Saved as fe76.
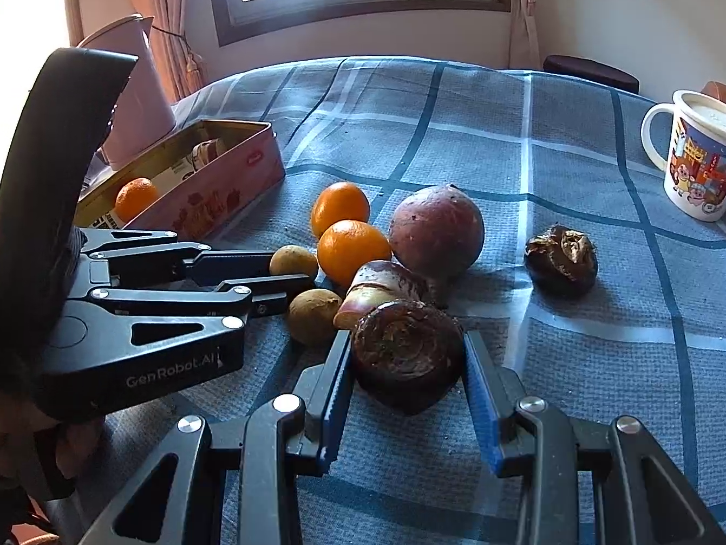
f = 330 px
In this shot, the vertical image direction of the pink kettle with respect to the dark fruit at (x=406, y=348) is up.
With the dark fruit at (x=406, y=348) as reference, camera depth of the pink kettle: farther.
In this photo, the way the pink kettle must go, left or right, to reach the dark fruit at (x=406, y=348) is right.
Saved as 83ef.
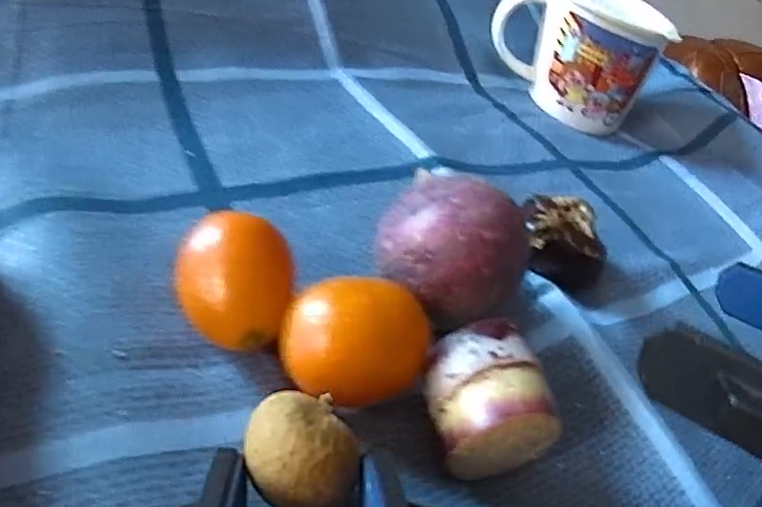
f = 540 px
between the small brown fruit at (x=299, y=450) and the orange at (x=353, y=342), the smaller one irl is the small brown fruit.
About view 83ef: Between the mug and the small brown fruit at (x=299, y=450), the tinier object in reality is the small brown fruit.
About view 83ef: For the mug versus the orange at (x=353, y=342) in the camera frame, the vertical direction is up.
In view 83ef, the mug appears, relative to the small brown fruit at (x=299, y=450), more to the right.
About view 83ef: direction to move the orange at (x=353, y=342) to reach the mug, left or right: right
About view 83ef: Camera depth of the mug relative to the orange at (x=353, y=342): farther.
